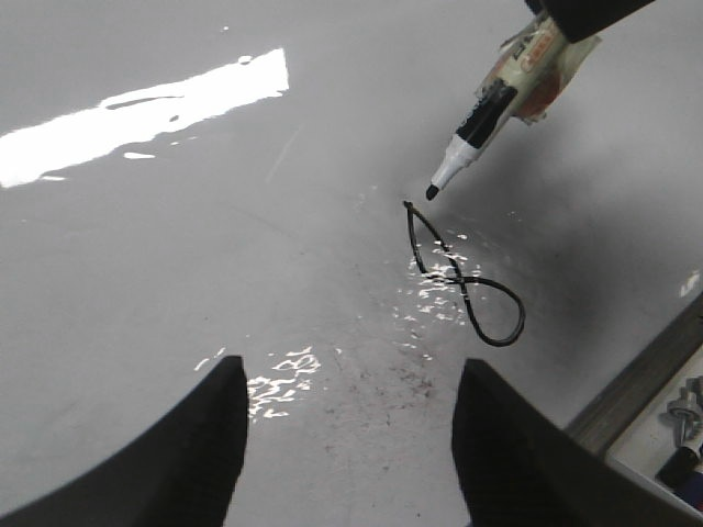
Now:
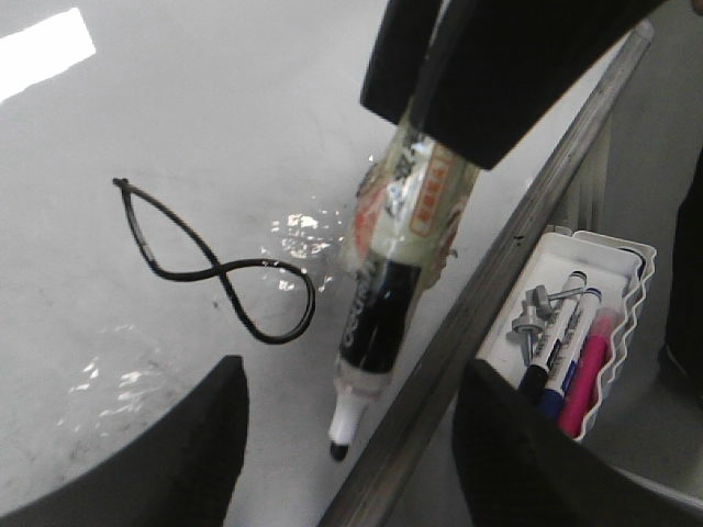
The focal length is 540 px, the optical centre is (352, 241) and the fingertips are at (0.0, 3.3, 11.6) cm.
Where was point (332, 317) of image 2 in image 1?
[536, 338]
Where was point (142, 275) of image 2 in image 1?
[412, 270]
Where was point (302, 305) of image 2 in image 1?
[514, 322]
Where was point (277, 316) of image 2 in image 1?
[496, 325]
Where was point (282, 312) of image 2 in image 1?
[500, 322]
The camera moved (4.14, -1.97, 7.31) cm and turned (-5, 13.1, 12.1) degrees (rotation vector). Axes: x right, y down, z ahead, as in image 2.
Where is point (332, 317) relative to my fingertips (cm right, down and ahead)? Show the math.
Same point in image 1: (536, 338)
Lens distortion: small
Corrected for the turn = (536, 338) rotated by (5, -13.1, -12.1) degrees = (416, 261)
Disparity in x = 416 - 332 = 84 px
Pixels from centre = 416 - 352 = 64 px
Depth = (focal length × move right - pixels from centre × move ahead) / disparity = (540 × 4.14 - 64 × 7.31) / 84 = (2235.6 - 467.84) / 84 = 1767.76 / 84 = 21.0 cm
Right of the camera = (x - centre x) × depth / focal length = (332 - 352) × 21.0 / 540 = -0.8 cm
Down from the camera = (y - centre y) × depth / focal length = (317 - 241) × 21.0 / 540 = 3.0 cm
From the fingertips = (right, down, depth) - fingertips = (-0.8, 3.0, 21.0) - (0.0, 3.3, 11.6) = (-0.8, -0.3, 9.4) cm
Is that point where the fingertips would close? no
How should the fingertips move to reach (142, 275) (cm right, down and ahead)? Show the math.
Same point in image 1: (412, 270)
Lens distortion: small
Corrected for the turn = (412, 270) rotated by (5, -13.1, -12.1) degrees = (289, 223)
Disparity in x = 289 - 142 = 147 px
Pixels from centre = 289 - 352 = -63 px
Depth = (focal length × move right - pixels from centre × move ahead) / disparity = (540 × 4.14 - (-63) × 7.31) / 147 = (2235.6 - (-460.53)) / 147 = 2696.13 / 147 = 18.3 cm
Right of the camera = (x - centre x) × depth / focal length = (142 - 352) × 18.3 / 540 = -7.1 cm
Down from the camera = (y - centre y) × depth / focal length = (275 - 241) × 18.3 / 540 = 1.2 cm
From the fingertips = (right, down, depth) - fingertips = (-7.1, 1.2, 18.3) - (0.0, 3.3, 11.6) = (-7.1, -2.1, 6.7) cm
Is that point where the fingertips would close? no
